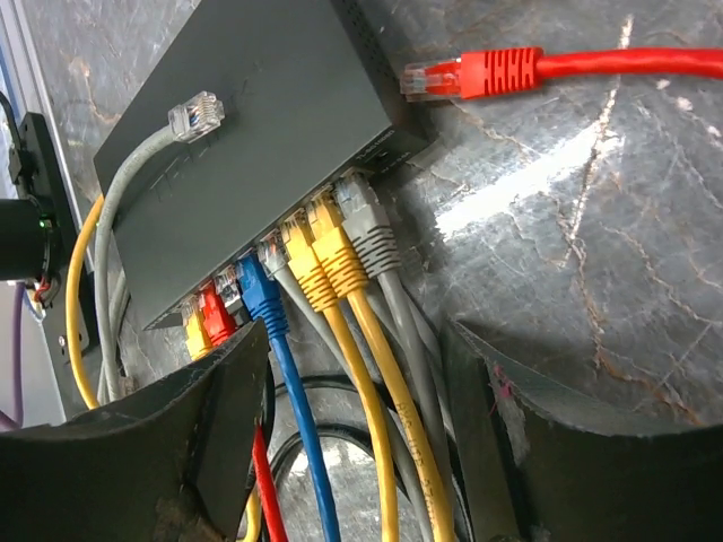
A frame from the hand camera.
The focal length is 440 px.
<question>If I'm looking through this camera, how far away is the red plug at (215, 316)?</question>
<answer>About 19.1cm</answer>
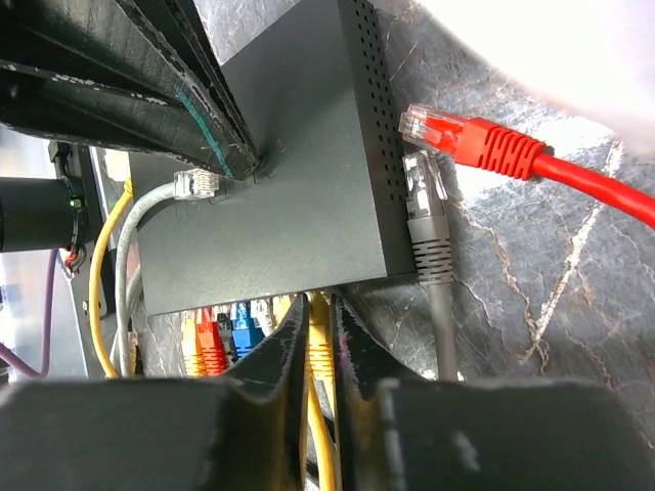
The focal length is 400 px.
<question>If I'm looking through this camera, how far away is the loose grey plug at (425, 220)?</question>
<answer>About 12.9cm</answer>
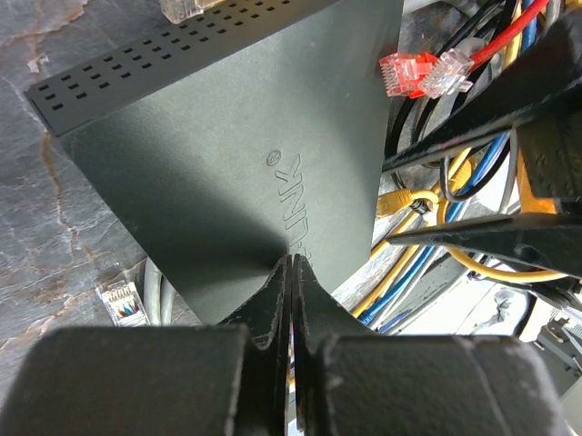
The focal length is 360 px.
<question>If I'm looking through this camera, how far away is the spot at (280, 45)?</question>
<answer>About 8.8cm</answer>
